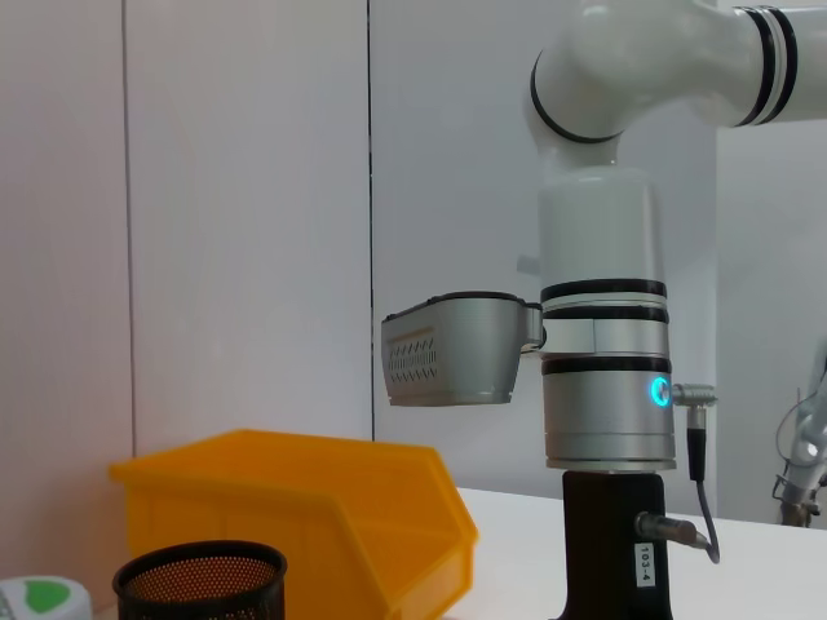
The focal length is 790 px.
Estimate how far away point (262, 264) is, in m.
0.767
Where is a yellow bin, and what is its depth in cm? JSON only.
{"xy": [368, 519], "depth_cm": 59.4}
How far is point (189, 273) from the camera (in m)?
0.671
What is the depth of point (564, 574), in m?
0.654
